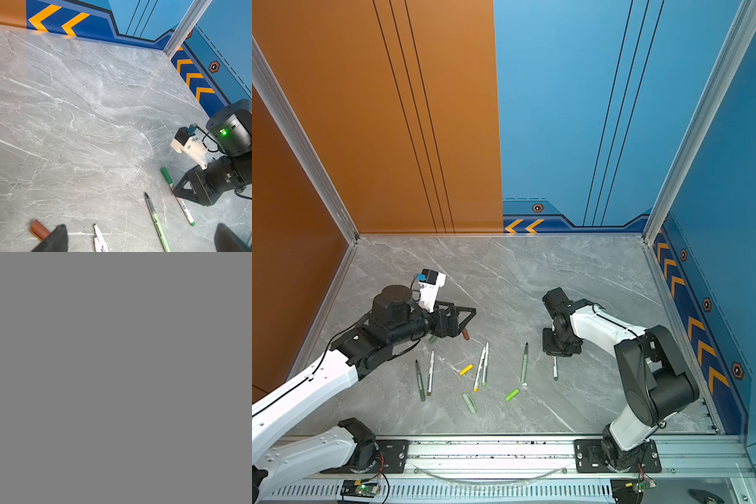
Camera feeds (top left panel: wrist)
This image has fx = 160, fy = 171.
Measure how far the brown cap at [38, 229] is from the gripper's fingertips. About 0.215 metres.
